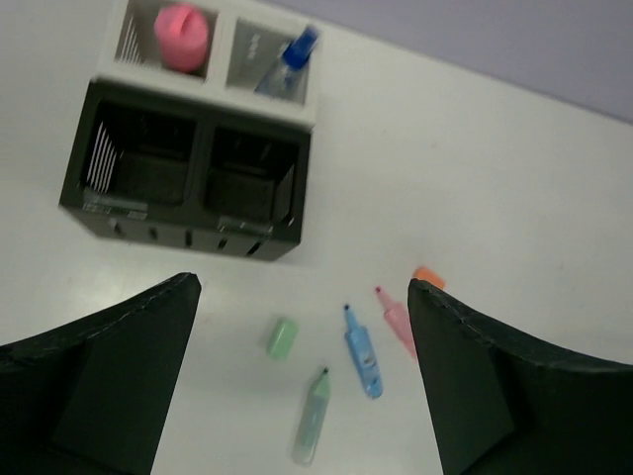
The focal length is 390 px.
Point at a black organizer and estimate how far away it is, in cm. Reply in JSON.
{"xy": [168, 170], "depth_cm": 42.0}
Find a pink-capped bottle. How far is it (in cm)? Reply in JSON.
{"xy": [397, 316], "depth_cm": 48.4}
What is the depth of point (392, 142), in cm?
54.3
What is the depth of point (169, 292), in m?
0.124
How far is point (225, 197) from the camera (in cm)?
43.2
